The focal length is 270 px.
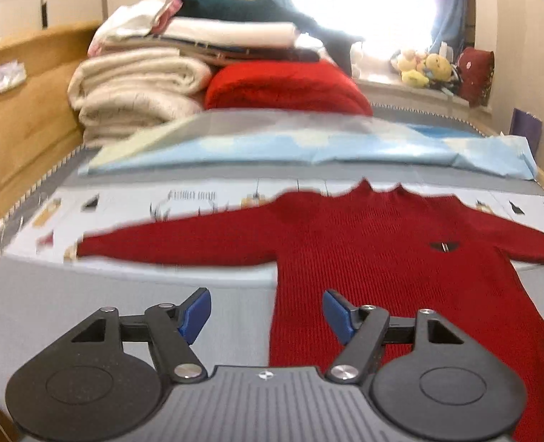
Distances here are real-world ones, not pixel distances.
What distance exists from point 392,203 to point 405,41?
1992mm

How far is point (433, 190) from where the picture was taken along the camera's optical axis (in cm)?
61.0

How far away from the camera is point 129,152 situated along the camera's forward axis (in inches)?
29.23

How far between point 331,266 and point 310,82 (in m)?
0.599

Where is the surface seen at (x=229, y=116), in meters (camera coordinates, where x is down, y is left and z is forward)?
(-0.327, 0.131, 0.778)

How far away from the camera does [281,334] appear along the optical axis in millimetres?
329

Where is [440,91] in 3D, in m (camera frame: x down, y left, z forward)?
(-0.740, -0.952, 1.157)

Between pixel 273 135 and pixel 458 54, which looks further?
pixel 458 54

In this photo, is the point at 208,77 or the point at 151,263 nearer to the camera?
the point at 151,263

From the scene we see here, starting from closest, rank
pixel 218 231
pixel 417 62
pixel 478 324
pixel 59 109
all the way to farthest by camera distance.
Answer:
pixel 478 324
pixel 218 231
pixel 59 109
pixel 417 62

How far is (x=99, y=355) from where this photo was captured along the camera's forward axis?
5.6 centimetres

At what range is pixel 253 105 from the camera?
2.603ft

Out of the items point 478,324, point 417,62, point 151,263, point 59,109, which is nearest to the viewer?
point 478,324

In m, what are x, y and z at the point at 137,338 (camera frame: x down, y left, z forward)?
(0.043, 0.050, 0.083)

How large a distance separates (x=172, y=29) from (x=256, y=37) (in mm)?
323

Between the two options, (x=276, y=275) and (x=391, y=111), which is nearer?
(x=276, y=275)

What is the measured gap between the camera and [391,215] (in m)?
0.514

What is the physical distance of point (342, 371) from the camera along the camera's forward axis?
6.0 cm

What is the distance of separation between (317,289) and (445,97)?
1.429 m

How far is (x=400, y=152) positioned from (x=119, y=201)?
0.807 metres

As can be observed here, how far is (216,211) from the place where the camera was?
54.8 centimetres

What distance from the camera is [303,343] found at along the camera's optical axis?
1.039 feet

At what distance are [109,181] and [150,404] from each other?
80.1cm
